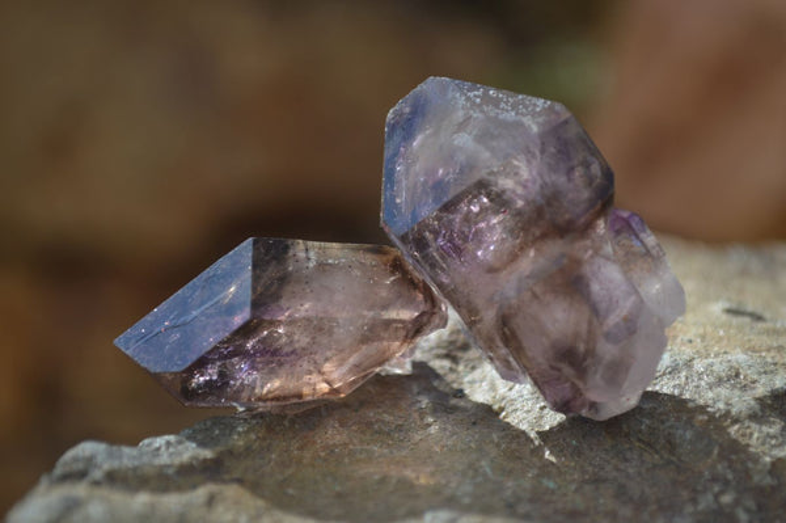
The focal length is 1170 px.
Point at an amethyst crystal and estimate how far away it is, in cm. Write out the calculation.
Pixel: (529, 243)
Edge pixels: (414, 91), (642, 389)
Size in pixels = sqrt((642 - 414)^2 + (389 - 91)^2) = 375 px
Physical size: about 4.0 cm
Depth = focal length * physical size / size in pixels = 1170 * 4.0 / 375 = 12.5 cm
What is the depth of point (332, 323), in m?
0.132
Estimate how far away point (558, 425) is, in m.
0.132
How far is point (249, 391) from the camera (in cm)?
13.3
